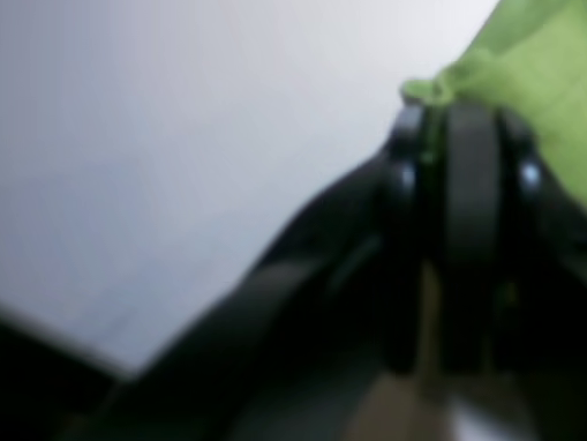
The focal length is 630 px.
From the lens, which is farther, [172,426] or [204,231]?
[204,231]

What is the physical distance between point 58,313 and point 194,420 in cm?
11.1

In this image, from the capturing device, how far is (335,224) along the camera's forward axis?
90mm

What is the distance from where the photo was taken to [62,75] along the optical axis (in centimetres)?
17.9

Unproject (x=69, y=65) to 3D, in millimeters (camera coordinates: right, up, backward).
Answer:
(-56, 41, -179)

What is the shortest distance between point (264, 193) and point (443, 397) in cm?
6.5

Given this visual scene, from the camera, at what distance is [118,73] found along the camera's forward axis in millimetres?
176

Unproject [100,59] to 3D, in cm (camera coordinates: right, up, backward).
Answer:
(-4.8, 4.2, -17.8)

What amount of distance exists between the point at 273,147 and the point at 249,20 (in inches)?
1.44

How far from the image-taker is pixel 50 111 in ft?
0.580

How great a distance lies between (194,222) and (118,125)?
0.109 feet

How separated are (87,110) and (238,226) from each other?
2.02 inches

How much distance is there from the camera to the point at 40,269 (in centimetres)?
16.7

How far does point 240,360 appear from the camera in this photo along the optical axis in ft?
0.222

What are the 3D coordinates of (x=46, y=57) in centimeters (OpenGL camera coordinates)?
(-6.2, 4.3, -18.1)

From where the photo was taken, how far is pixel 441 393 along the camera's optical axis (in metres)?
0.139

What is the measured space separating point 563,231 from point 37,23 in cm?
15.4

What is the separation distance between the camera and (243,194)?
161mm

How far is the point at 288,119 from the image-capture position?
6.41 inches

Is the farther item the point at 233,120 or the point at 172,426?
the point at 233,120
